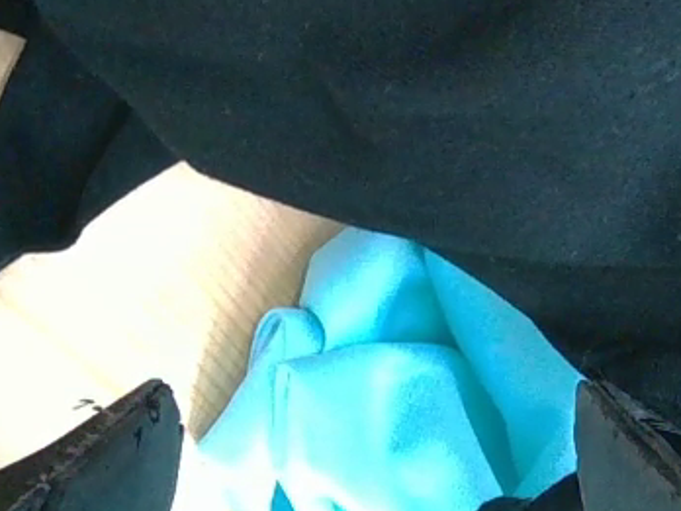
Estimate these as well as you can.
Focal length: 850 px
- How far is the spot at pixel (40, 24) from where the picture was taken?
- Roughly 20.9 cm from the viewpoint.
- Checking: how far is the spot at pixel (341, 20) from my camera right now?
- Roughly 11.3 cm.
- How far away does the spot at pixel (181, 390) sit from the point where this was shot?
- Somewhere near 23.5 cm.
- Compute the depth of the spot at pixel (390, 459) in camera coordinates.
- Close to 20.7 cm.
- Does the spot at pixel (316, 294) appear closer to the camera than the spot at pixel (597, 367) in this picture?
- No.
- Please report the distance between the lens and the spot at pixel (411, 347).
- Depth: 23.3 cm.
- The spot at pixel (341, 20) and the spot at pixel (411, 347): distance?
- The distance is about 13.4 cm.
